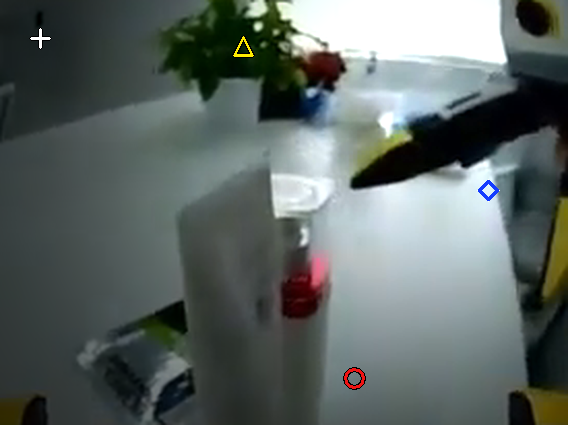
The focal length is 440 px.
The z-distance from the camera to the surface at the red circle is 30 cm.
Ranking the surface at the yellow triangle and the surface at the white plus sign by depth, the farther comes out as the surface at the white plus sign.
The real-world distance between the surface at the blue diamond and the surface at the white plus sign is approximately 300 cm.
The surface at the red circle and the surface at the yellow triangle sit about 80 cm from each other.
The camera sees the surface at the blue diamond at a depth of 67 cm.
